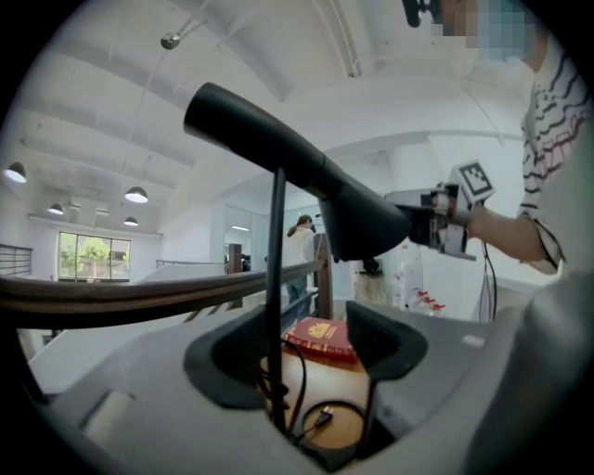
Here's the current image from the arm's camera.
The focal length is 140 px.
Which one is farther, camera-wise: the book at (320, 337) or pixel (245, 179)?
Pixel (245, 179)

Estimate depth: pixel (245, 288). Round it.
0.4 meters

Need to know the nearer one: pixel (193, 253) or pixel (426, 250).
Pixel (426, 250)

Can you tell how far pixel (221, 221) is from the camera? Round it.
3.1 meters

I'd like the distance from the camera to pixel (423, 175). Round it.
1.5 meters

